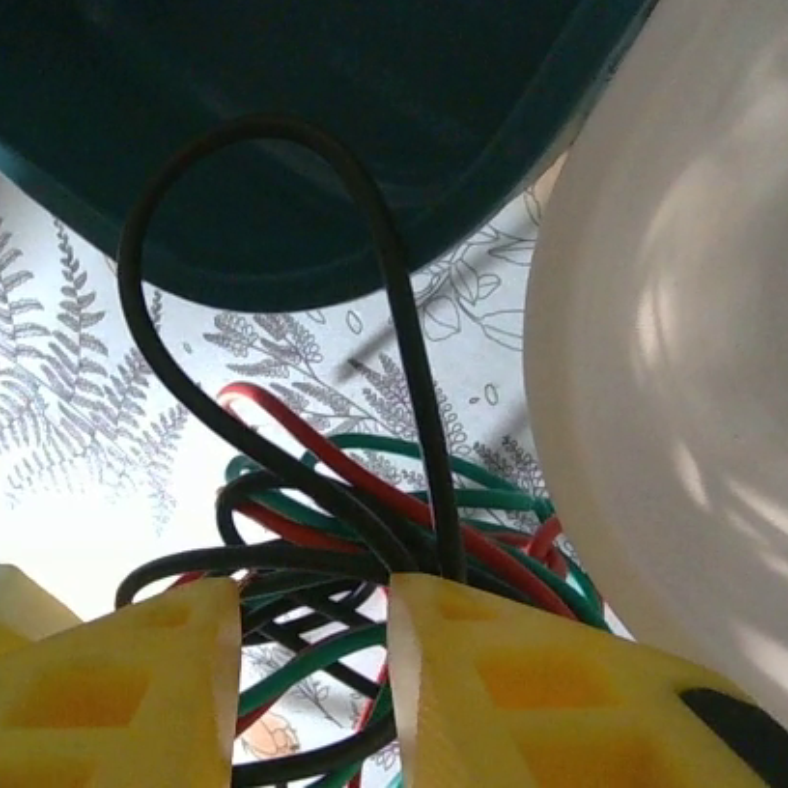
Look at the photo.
Q: In which lateral direction, left or right, does the white tray at <725, 344> sit relative to the gripper?
A. left
B. right
A: B
Q: how far away is the white tray at <725, 344> from the camera in this shot
A. 8.2 inches
B. 5.3 inches
A: B
Q: on the wrist cam picture how far up or down is the white tray at <725, 344> from where the fingers aim
A: Up 0.4 inches
